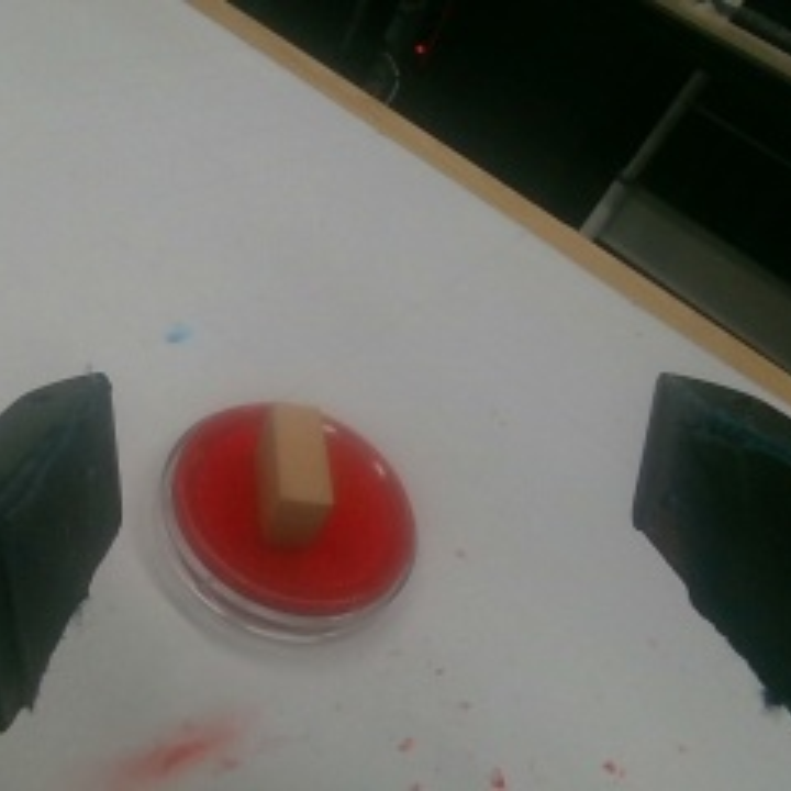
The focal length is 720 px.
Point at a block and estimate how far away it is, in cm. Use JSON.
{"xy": [291, 469], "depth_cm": 19.3}
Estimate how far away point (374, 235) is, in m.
0.38
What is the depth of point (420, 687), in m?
0.20
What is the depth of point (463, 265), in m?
0.39
